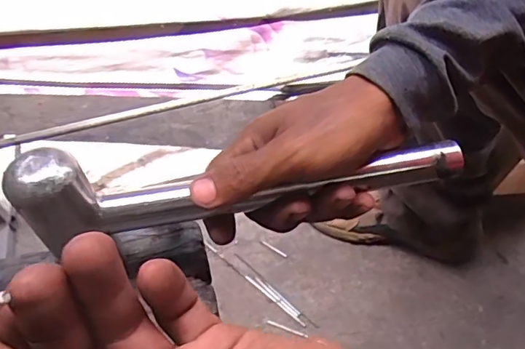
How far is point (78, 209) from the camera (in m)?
0.269
